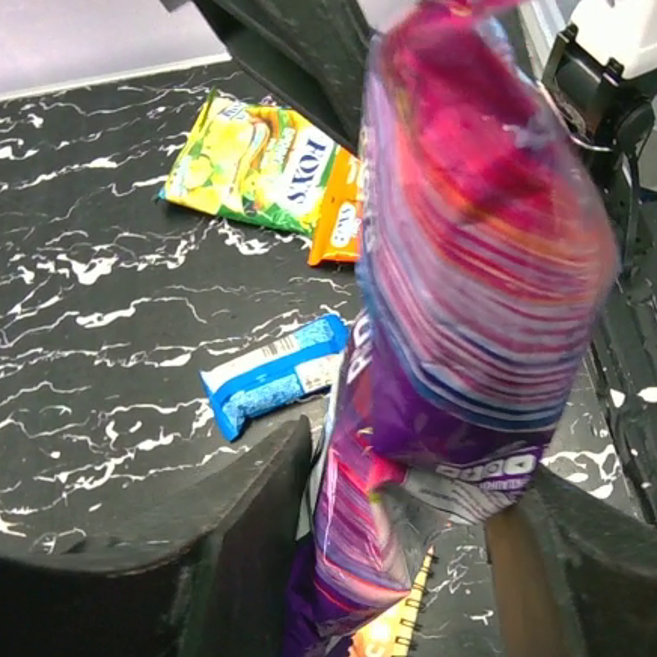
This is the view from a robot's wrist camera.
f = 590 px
- range to the green-yellow snack packet at (252,165): 0.551 meters
- d(the green-yellow snack packet at (252,165), the orange packet at (336,241)): 0.117 meters
- the green-yellow snack packet at (252,165) width (real): 0.137 meters
- estimated depth of the orange packet at (336,241): 0.523 meters
